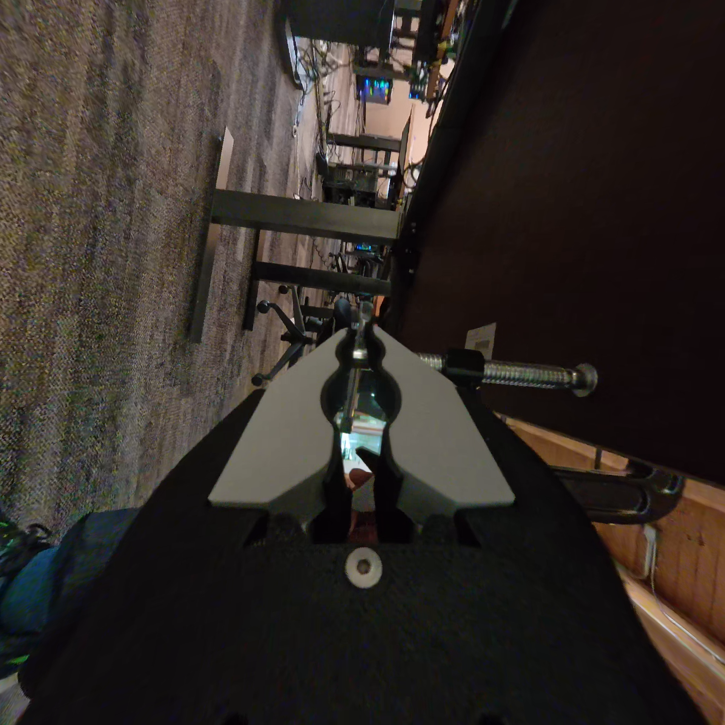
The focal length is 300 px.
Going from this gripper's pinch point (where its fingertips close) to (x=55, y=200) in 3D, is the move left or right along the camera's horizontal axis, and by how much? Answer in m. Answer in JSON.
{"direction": "left", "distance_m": 0.529}

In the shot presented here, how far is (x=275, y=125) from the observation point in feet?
4.884

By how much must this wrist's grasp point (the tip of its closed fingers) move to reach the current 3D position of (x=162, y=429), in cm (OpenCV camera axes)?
(-59.6, 21.5, 75.6)

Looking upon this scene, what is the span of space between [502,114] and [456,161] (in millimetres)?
201

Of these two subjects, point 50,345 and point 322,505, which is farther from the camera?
point 50,345

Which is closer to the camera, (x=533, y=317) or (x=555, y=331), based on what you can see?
(x=555, y=331)

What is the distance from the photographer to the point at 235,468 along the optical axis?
71 mm

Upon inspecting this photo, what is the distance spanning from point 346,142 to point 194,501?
11.248 feet

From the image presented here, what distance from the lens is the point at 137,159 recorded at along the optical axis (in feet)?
2.255

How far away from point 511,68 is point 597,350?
358mm

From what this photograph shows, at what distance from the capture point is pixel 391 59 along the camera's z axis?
397.7 cm

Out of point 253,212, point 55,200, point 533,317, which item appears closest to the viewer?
point 533,317

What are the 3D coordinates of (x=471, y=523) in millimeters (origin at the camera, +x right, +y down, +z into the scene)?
(22, 32, 61)

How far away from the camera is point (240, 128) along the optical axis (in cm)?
114.4

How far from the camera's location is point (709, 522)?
2374 mm

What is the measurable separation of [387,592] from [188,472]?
51mm

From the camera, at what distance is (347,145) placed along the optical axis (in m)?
2.825

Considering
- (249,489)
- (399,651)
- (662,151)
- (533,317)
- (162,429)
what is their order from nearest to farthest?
(399,651), (249,489), (662,151), (533,317), (162,429)

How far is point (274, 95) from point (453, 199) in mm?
1461

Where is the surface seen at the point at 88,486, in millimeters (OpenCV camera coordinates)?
(-604, 273, 670)

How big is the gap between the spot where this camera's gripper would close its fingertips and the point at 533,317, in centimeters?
14.7

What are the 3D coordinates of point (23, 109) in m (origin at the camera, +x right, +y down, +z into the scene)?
(-0.514, -0.384, 0.462)

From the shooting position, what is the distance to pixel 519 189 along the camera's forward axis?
0.277 metres

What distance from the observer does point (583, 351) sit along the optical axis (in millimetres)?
171

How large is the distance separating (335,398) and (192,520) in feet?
0.183

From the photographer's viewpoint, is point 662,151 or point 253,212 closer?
point 662,151

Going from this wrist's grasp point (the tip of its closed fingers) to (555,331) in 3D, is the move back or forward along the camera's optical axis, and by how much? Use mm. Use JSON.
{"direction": "forward", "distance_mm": 45}
